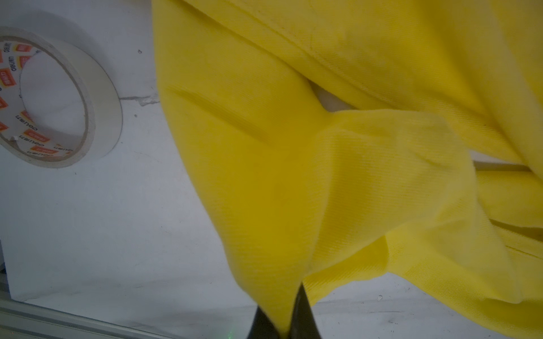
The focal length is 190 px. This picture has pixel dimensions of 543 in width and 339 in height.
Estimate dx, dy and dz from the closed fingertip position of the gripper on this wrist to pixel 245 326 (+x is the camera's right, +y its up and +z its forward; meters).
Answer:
(-0.039, -0.138, 0.151)

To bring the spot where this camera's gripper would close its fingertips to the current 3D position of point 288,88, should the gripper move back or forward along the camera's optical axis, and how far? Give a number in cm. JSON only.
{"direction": "forward", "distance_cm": 4.3}

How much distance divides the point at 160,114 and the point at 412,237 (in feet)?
0.797

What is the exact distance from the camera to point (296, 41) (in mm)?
132

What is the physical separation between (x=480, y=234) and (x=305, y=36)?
0.710 ft

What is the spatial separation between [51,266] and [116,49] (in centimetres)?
24.0

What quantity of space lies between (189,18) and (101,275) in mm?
268

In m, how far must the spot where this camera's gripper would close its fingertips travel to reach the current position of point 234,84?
0.115

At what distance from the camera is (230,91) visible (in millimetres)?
129

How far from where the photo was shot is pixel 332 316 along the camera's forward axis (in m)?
0.233

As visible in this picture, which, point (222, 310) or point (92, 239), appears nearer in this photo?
point (92, 239)

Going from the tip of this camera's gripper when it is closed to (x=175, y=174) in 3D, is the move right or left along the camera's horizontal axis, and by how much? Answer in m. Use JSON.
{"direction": "left", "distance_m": 0.092}

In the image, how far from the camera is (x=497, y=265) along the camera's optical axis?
0.595 ft

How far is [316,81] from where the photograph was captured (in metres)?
0.143

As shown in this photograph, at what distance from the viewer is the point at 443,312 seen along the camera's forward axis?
22.9 cm

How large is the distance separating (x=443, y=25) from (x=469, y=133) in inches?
3.12

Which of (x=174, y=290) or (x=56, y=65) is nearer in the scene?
(x=56, y=65)

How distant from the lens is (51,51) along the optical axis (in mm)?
124

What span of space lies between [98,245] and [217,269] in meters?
0.129

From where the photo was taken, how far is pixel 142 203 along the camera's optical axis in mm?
186

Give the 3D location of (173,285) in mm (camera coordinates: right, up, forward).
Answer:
(-120, -126, 221)

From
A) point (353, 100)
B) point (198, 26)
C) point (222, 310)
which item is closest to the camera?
point (198, 26)

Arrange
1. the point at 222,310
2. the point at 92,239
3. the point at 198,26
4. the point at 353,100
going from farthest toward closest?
1. the point at 222,310
2. the point at 92,239
3. the point at 353,100
4. the point at 198,26

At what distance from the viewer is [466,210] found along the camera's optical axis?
0.152 meters

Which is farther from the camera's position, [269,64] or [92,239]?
[92,239]

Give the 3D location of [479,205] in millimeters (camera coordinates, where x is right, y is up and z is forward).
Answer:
(173, -29, 162)

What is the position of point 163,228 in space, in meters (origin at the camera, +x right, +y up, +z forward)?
(-0.116, -0.057, 0.195)
